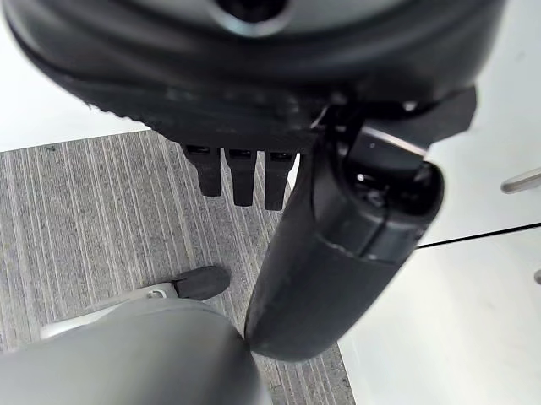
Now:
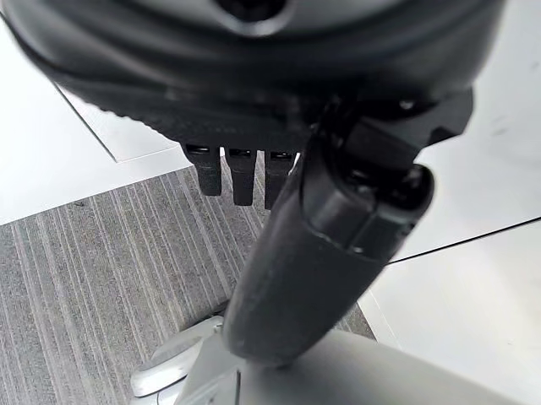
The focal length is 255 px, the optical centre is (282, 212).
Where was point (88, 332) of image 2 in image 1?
[42, 279]
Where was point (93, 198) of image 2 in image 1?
[65, 144]
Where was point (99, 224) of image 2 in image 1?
[68, 172]
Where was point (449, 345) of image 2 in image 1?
[399, 348]
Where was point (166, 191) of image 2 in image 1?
[144, 148]
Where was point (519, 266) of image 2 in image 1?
[474, 279]
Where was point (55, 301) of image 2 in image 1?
[12, 243]
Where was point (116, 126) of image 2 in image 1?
hidden
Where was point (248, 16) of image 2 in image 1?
on the gripper
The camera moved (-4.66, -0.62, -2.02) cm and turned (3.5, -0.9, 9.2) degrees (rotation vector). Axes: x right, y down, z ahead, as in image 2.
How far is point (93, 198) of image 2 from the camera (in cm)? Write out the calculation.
Same point in image 1: (65, 144)
Lens distortion: small
Without the rotation = (65, 144) rotated by (-3.5, 0.9, -9.2) degrees = (67, 195)
Disparity in x = 67 - 93 = -26 px
Pixels from centre = 67 - 282 = -215 px
Depth = (focal length × move right - pixels from centre × move ahead) / disparity = (255 × (-4.66) - (-215) × (-2.02)) / (-26) = (-1188.3 - 434.3) / (-26) = -1622.6 / (-26) = 62.4 cm
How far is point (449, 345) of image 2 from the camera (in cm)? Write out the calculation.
Same point in image 1: (399, 348)
Lens distortion: small
Without the rotation = (399, 348) rotated by (-3.5, 0.9, -9.2) degrees = (430, 348)
Disparity in x = 430 - 449 = -19 px
Pixels from centre = 430 - 282 = 148 px
Depth = (focal length × move right - pixels from centre × move ahead) / disparity = (255 × (-4.66) - 148 × (-2.02)) / (-19) = (-1188.3 - (-298.96)) / (-19) = -889.34 / (-19) = 46.8 cm
